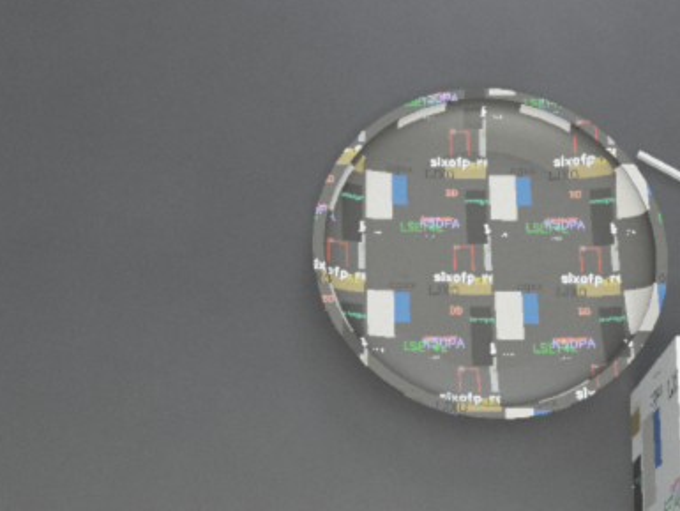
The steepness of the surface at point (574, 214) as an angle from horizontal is 0°.
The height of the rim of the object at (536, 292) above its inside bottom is 0.014 meters.
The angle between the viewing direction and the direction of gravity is 22°.
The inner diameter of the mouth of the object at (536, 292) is 0.145 meters.
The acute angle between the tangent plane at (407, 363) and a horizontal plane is 22°.
